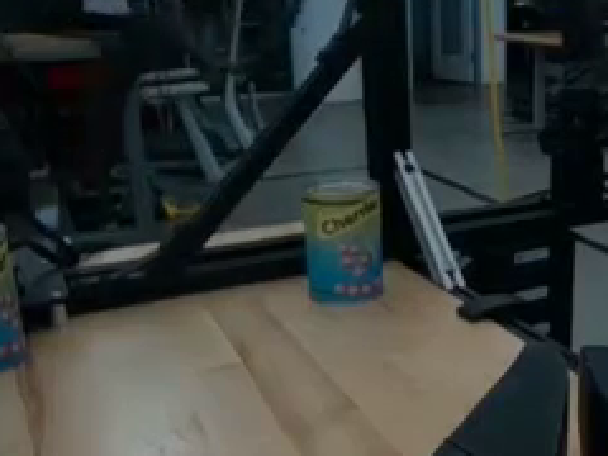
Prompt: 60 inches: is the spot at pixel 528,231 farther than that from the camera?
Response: no

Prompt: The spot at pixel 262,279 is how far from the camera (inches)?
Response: ~31.4 inches

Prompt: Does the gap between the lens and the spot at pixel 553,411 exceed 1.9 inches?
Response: yes

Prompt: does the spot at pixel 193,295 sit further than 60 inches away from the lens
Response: no

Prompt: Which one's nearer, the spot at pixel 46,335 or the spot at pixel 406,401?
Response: the spot at pixel 406,401

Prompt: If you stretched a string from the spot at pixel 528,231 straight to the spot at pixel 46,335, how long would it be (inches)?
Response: ~18.2 inches

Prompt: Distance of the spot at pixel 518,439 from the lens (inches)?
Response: ~2.9 inches

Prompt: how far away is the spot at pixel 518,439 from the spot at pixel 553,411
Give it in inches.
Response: ~0.3 inches

